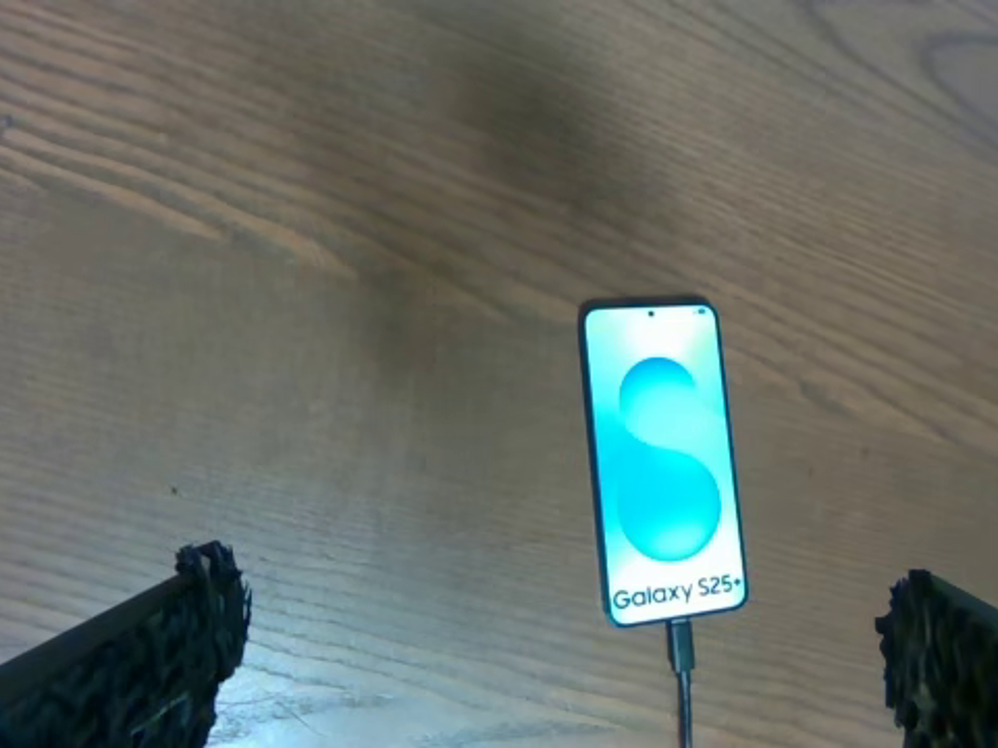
Q1. Looking at the phone, how wide is it?
A1. 75 millimetres

Q2. What length does the phone have?
A2. 159 millimetres

